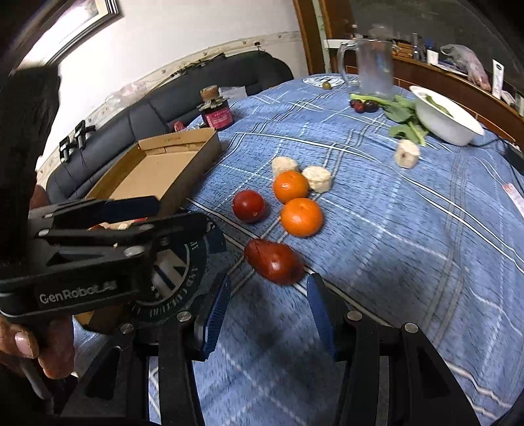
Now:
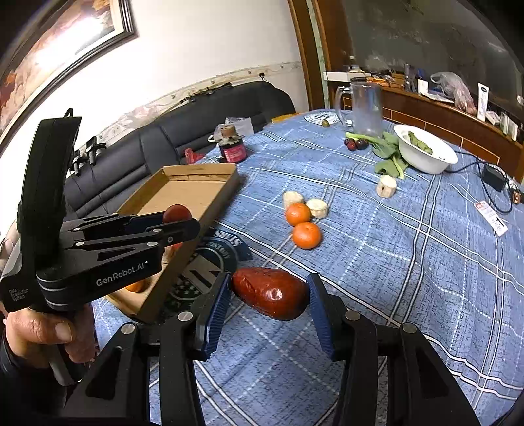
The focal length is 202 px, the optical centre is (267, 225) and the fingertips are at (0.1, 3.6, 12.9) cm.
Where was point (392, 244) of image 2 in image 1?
[422, 233]
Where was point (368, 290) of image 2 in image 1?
[388, 301]
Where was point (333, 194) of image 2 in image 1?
[339, 160]
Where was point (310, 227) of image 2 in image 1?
[306, 205]
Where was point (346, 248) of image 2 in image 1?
[358, 237]
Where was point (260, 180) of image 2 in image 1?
[245, 146]
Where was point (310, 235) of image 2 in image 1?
[307, 216]
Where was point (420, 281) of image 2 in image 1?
[459, 290]
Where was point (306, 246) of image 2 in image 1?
[301, 233]
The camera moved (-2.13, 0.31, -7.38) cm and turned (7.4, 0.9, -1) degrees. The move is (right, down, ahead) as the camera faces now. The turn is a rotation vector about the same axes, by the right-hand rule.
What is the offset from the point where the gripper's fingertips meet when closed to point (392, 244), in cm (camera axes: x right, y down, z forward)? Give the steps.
Match in image 1: (422, 233)
Lens distortion: too large to triangulate
Estimated depth ≈ 20.6 cm
Right of the camera ≈ 14.9 cm
Down from the camera ≈ 2.2 cm
Offset = (right, down, depth) - fingertips = (14.9, 2.2, 20.6) - (0.1, 3.6, 12.9) = (14.8, -1.4, 7.7) cm
Would closing now pinch that exact spot? no
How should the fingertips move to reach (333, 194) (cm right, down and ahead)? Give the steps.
Match in image 1: (339, 160)
Lens distortion: small
Without the rotation = (339, 160) rotated by (-7.4, -0.9, 1) degrees = (334, 189)
Disparity in y = 189 - 194 = -5 px, too small to triangulate
Estimated depth ≈ 28.9 cm
Right of the camera ≈ 9.9 cm
Down from the camera ≈ -4.7 cm
Offset = (right, down, depth) - fingertips = (9.9, -4.7, 28.9) - (0.1, 3.6, 12.9) = (9.8, -8.3, 16.0) cm
Would closing now pinch that exact spot? no
